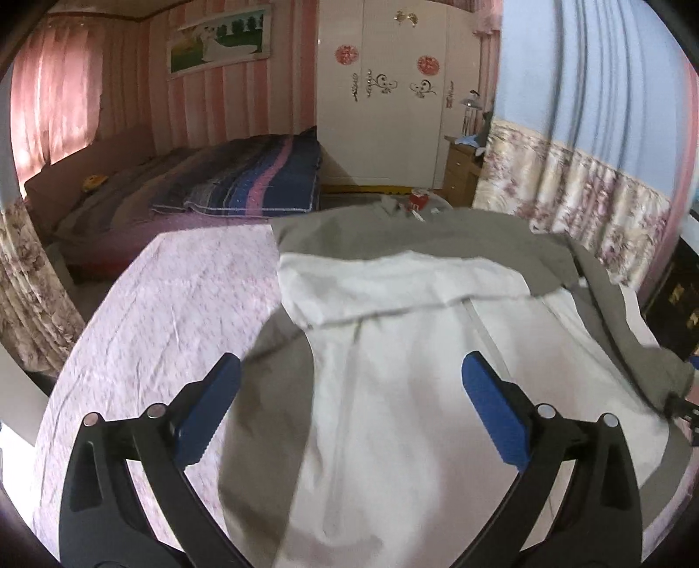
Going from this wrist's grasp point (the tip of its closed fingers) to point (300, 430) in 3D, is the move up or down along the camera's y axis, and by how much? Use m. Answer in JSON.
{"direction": "down", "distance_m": 0.089}

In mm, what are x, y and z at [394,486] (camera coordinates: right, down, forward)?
(36, 168, 172)

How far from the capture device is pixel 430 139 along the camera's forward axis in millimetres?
2320

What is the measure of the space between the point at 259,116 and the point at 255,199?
2071 millimetres

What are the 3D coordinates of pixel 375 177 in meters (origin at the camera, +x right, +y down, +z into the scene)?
(0.252, -1.023, 2.551)

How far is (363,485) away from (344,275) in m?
0.251

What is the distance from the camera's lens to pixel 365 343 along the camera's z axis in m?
0.294

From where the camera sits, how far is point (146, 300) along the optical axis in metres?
0.329

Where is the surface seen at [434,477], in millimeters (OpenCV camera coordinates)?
(72, 167, 175)

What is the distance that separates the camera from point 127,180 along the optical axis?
5.358ft

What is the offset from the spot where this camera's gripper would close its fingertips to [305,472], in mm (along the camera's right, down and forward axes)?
(-34, 114, 38)

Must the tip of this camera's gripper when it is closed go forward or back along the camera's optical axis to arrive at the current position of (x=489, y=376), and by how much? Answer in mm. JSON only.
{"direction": "back", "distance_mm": 46}

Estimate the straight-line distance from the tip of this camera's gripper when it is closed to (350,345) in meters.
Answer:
0.166

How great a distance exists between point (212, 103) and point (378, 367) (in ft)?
11.118

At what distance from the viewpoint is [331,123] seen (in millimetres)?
2214

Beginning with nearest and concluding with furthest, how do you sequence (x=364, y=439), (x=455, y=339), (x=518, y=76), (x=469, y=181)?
(x=364, y=439), (x=455, y=339), (x=518, y=76), (x=469, y=181)

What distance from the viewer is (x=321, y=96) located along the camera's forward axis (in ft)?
6.724

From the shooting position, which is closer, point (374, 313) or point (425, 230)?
point (374, 313)

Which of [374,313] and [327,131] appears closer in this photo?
[374,313]

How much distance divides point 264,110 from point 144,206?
200.4 centimetres

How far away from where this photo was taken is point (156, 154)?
8.283 feet

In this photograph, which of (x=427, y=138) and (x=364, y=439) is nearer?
(x=364, y=439)

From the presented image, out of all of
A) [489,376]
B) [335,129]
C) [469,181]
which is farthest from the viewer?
[335,129]

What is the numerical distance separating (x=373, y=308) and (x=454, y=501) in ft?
0.718

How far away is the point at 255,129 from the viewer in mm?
2648

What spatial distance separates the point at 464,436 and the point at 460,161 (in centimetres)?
198.4

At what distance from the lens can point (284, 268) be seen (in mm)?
344
